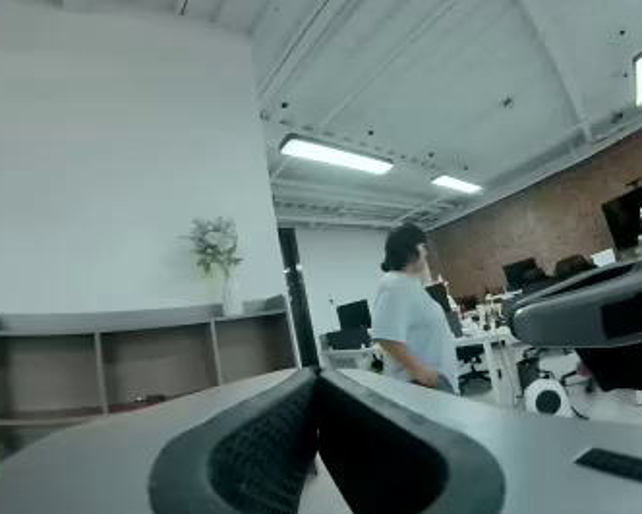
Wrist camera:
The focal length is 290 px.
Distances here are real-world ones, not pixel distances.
Pixel (78, 300) to pixel (484, 124), how far? Tell me briefly. Straight line: 439 centimeters.
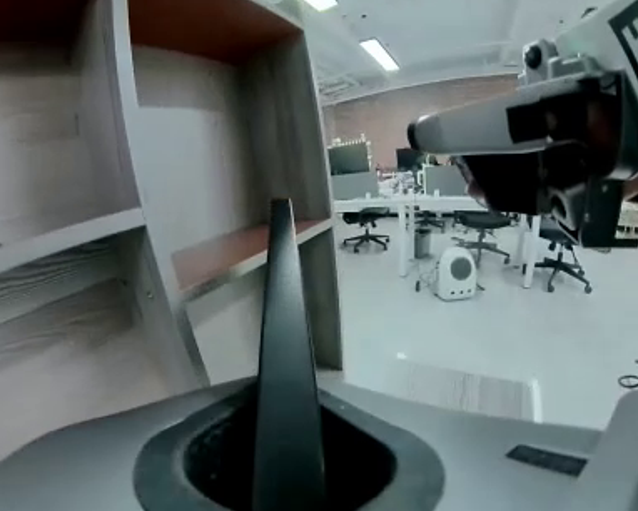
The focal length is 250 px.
Pixel (328, 192) to pixel (316, 206), how far? Tell me briefly. Straight line: 3 centimeters.
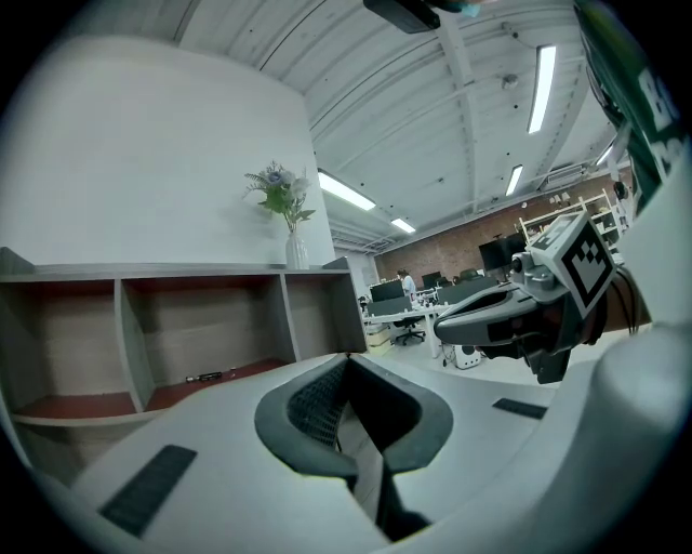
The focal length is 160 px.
Pixel (416, 175) to pixel (452, 161), how far? Tell me briefly. Straight line: 76 centimeters.
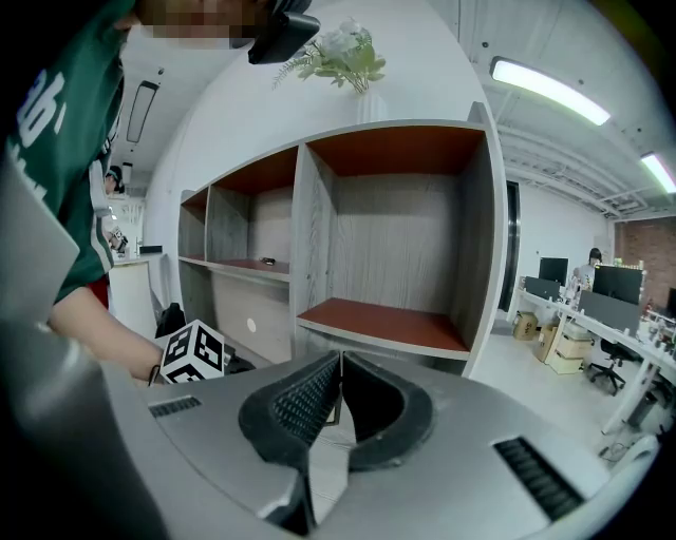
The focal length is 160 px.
Pixel (340, 243) to pixel (398, 307), how far? Tell me briefly. Straight line: 19 centimeters.
